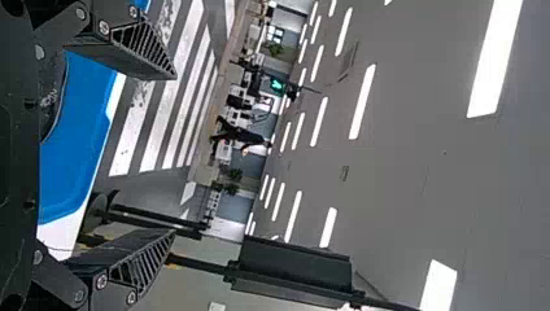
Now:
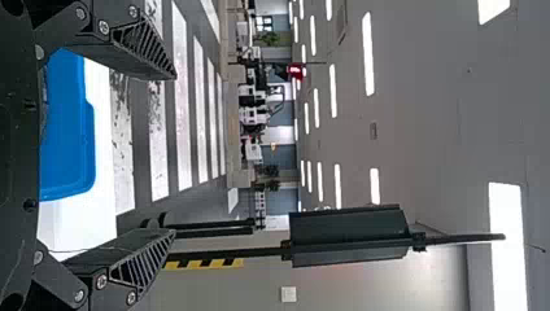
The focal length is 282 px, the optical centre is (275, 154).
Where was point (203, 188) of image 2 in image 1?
[163, 174]
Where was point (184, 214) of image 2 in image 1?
[136, 196]
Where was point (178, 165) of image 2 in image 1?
[147, 145]
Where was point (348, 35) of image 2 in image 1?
[350, 76]
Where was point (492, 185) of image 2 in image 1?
[433, 263]
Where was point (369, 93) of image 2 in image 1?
[351, 137]
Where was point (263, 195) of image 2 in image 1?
[219, 195]
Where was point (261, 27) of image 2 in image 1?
[271, 37]
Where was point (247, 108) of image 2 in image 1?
[232, 108]
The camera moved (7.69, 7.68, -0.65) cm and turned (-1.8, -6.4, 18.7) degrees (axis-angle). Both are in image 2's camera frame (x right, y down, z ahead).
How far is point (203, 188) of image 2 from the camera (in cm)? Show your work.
Same point in image 1: (163, 174)
Lens distortion: small
Without the rotation = (163, 174) rotated by (1.8, 6.4, -18.7) degrees = (208, 193)
Parallax in x = 208 - 203 = 5 px, too small to triangulate
Estimated depth ≈ 422.0 cm
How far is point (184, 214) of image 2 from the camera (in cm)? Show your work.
Same point in image 1: (136, 196)
Lens distortion: small
Without the rotation = (136, 196) rotated by (1.8, 6.4, -18.7) degrees = (191, 221)
Parallax in x = 191 - 184 = 7 px, too small to triangulate
Estimated depth ≈ 333.5 cm
